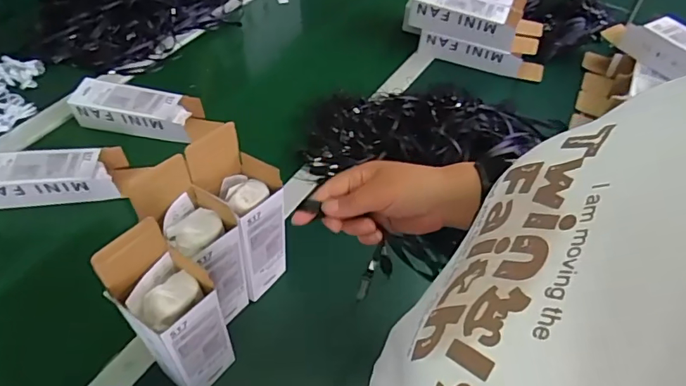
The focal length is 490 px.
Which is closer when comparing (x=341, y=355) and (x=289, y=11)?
(x=341, y=355)

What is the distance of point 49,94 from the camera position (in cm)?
87.7

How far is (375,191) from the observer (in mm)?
425

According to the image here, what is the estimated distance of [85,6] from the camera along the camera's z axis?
106.3cm

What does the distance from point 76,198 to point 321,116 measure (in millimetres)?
405

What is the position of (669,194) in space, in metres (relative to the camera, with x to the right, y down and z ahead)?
(0.135, 0.000, 0.204)

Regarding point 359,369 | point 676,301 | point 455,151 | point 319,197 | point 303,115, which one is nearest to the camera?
point 676,301

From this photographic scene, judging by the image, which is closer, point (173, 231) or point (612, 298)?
point (612, 298)

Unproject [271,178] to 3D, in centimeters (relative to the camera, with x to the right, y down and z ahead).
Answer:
(-8.0, -1.7, 54.9)

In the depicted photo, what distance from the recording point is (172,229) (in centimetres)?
50.9

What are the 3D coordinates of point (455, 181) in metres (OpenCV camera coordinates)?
(0.097, -0.010, 0.428)

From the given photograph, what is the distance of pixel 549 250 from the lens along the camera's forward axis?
9.35 inches

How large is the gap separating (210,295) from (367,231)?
16.0 centimetres

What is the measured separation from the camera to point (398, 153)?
2.624 feet

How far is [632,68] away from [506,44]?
24.1 cm

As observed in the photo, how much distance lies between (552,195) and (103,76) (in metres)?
0.910

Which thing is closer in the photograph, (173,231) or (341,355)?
(173,231)

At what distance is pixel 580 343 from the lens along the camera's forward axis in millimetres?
195

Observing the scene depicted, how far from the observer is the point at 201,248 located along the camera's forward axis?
0.499m

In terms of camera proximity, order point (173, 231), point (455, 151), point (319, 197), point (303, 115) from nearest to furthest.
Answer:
point (319, 197), point (173, 231), point (455, 151), point (303, 115)

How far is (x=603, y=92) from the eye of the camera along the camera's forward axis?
3.072 ft

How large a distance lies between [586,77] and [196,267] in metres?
0.863

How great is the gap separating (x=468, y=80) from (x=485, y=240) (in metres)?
0.752
